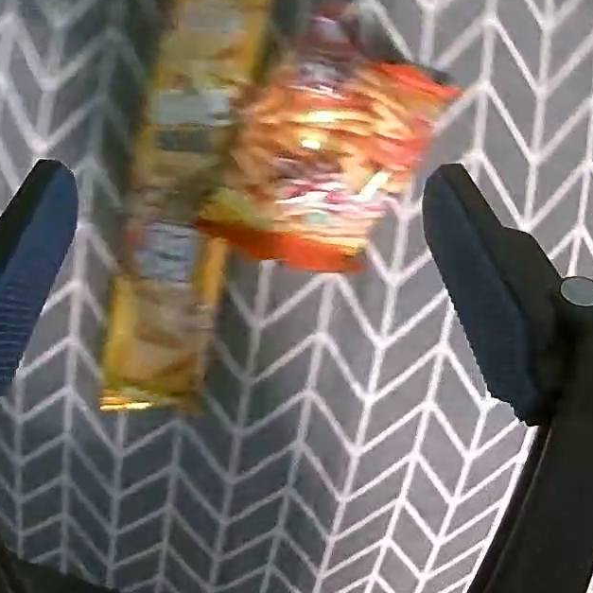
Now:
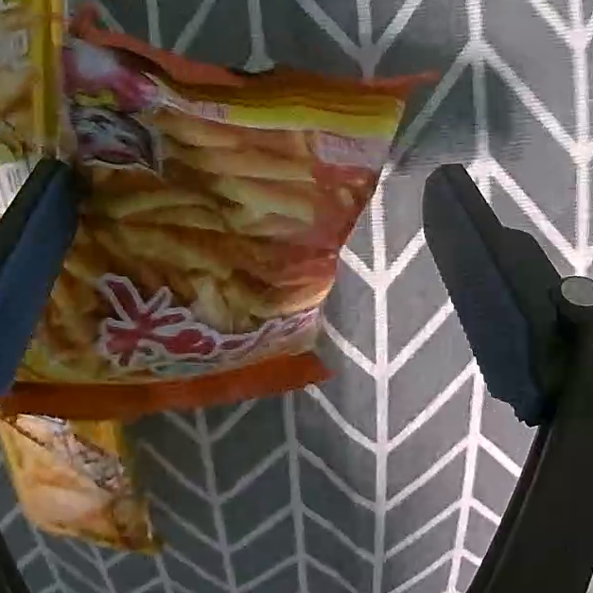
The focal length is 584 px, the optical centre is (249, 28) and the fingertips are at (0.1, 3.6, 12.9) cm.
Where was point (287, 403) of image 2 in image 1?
[315, 358]
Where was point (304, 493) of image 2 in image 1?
[307, 433]
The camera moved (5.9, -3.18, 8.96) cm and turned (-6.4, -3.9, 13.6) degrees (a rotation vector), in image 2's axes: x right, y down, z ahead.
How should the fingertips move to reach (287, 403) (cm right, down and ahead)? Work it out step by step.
Same point in image 1: (315, 358)
Lens distortion: too large to triangulate
Depth by eye ≈ 14.1 cm
Right of the camera ≈ 1.1 cm
Down from the camera ≈ 10.7 cm
Offset = (right, down, depth) - fingertips = (1.1, 10.7, 14.1) - (0.1, 3.6, 12.9) = (1.0, 7.1, 1.2) cm
Between the fingers? no
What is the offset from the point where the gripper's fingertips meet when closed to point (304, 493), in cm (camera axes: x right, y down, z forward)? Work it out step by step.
Same point in image 1: (307, 433)
Lens distortion: too large to triangulate
Depth by eye ≈ 13.9 cm
Right of the camera ≈ 1.7 cm
Down from the camera ≈ 14.5 cm
Offset = (right, down, depth) - fingertips = (1.7, 14.5, 13.9) - (0.1, 3.6, 12.9) = (1.6, 10.9, 1.0) cm
Between the fingers? no
